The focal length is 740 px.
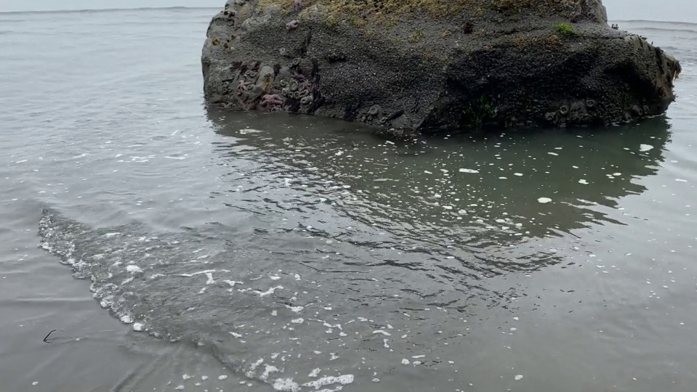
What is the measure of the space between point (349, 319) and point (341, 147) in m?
3.19

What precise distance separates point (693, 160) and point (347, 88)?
3565mm

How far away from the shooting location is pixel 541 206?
5808 millimetres

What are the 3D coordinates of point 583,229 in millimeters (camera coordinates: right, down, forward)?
(1730, 249, 5397)

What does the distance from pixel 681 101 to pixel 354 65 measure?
3867 mm

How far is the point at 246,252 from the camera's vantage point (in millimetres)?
5129

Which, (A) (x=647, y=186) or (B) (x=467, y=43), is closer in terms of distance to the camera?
(A) (x=647, y=186)

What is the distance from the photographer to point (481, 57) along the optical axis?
745 centimetres

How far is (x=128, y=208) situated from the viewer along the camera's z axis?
5.87m

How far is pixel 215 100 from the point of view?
884 cm

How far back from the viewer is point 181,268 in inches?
194

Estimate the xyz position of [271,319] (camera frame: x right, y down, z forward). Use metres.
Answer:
(-0.45, 0.72, 4.34)

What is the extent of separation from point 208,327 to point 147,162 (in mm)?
2998

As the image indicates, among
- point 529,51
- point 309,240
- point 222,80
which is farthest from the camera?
point 222,80

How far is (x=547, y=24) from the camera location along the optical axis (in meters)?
7.54

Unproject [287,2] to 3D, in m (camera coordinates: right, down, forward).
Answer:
(-0.72, -2.28, 8.69)

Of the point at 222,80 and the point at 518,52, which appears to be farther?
the point at 222,80

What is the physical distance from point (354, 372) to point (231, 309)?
0.97 meters

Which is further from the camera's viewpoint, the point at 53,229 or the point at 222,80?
the point at 222,80

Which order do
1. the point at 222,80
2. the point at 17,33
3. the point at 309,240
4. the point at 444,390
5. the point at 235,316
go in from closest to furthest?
the point at 444,390, the point at 235,316, the point at 309,240, the point at 222,80, the point at 17,33

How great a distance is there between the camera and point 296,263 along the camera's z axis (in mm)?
4963

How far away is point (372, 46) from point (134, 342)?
15.4ft

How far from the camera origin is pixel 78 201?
6.02m
